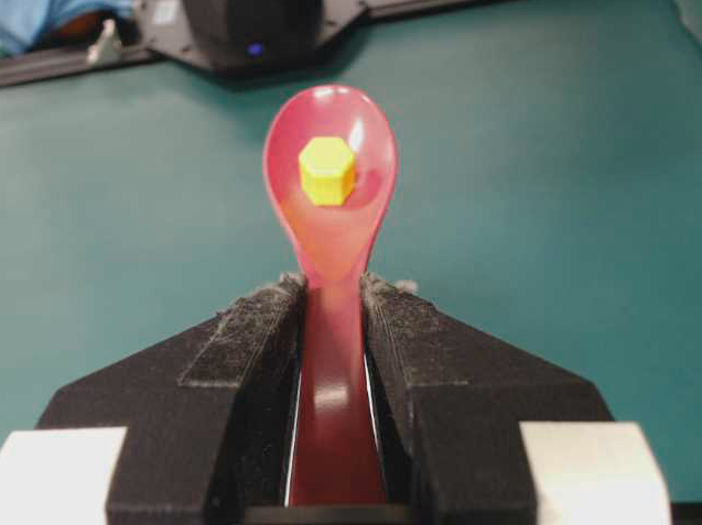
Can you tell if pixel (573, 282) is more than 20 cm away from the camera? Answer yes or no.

yes

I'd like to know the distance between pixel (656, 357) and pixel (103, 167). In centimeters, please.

41.2 cm

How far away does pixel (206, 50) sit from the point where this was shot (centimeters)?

59.8 cm

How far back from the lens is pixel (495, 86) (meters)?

0.571 m

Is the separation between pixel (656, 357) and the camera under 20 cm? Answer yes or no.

no

